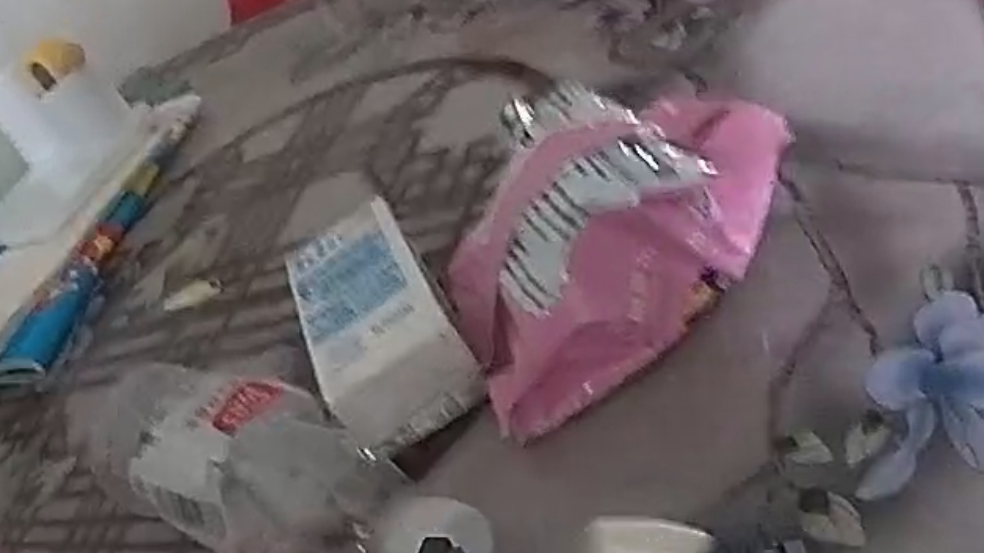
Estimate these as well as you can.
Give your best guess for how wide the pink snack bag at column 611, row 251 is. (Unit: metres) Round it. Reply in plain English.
The pink snack bag at column 611, row 251 has a width of 0.08 metres.
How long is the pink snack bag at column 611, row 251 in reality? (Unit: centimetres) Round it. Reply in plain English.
The estimated length of the pink snack bag at column 611, row 251 is 13 centimetres.
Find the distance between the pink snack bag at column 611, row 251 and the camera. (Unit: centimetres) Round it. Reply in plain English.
From the viewpoint of this photo, the pink snack bag at column 611, row 251 is 29 centimetres away.
